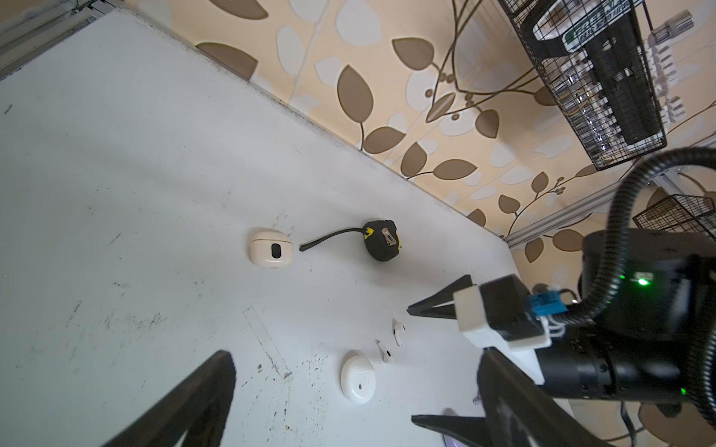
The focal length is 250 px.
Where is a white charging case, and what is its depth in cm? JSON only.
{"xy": [272, 246], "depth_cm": 31.6}
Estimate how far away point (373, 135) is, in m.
0.598
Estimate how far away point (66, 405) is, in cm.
18.4
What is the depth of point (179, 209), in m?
0.294
